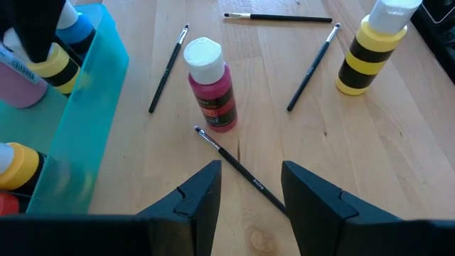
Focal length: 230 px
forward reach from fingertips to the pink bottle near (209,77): 7.2 cm
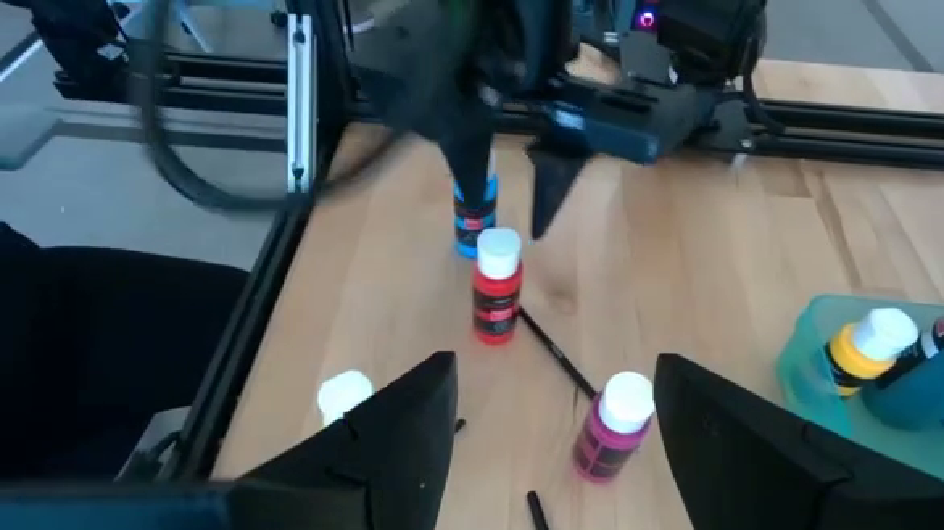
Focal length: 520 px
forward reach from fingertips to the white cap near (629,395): 13.6 cm
